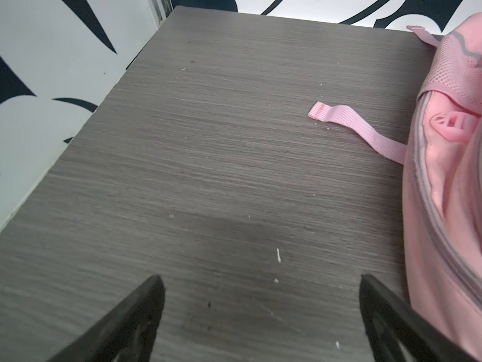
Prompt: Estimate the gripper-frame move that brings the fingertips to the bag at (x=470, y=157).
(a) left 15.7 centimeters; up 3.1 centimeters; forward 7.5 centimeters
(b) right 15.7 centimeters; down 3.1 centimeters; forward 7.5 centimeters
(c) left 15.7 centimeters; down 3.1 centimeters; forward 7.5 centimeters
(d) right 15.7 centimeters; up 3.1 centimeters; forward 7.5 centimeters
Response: (d)

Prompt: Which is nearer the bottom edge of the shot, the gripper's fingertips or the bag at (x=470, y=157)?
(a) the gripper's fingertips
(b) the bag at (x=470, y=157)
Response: (a)

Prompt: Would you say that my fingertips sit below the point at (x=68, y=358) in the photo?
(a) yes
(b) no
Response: (b)

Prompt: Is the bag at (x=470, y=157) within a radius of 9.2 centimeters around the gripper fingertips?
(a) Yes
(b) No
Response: (b)

